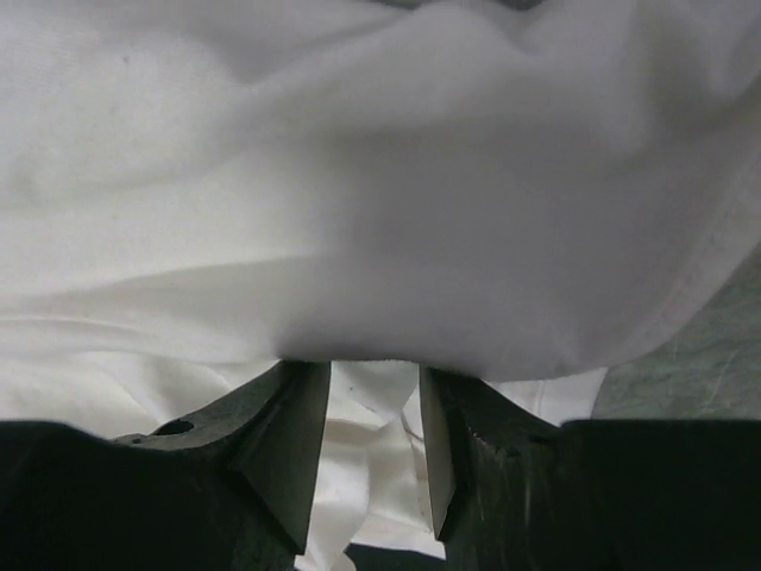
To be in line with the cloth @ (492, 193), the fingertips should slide 0.027 metres to the right.
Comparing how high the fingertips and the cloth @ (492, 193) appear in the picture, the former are lower.
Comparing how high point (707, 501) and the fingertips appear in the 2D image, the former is lower.
